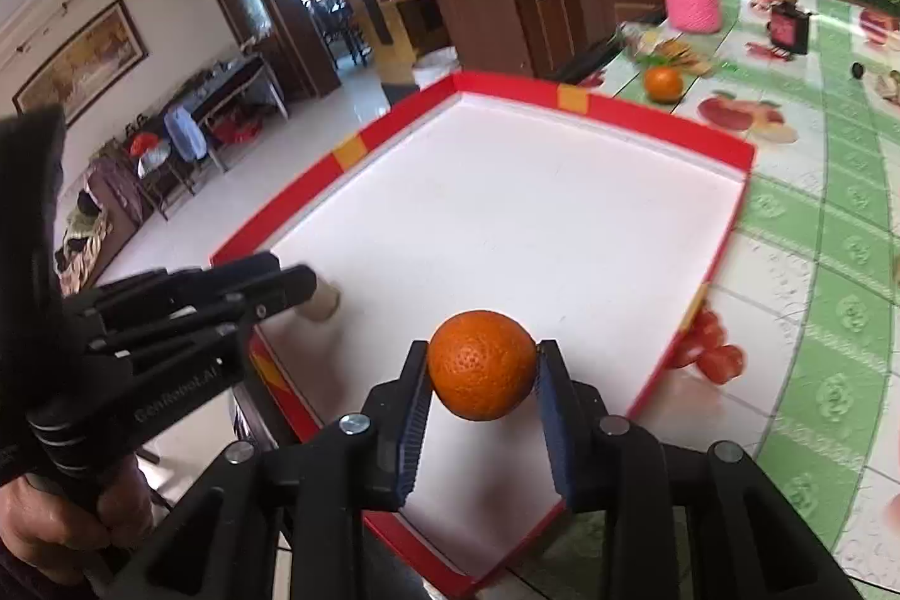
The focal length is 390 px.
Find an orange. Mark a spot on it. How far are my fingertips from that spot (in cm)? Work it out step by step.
Where the fingertips would meet: pixel (484, 362), depth ~ 12.9 cm
Orange: pixel (479, 359), depth ~ 10.3 cm
Forward = object depth - fingertip depth = 10.3 - 12.9 = -2.6 cm
Right of the fingertips ~ -0.1 cm
Down from the fingertips ~ -0.8 cm
Straight-line distance = sqrt(forward**2 + right**2 + down**2) = sqrt((-2.6)**2 + (-0.1)**2 + (-0.8)**2) = 2.7 cm
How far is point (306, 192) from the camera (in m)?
0.271
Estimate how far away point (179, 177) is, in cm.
267.8
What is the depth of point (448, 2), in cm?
138.2
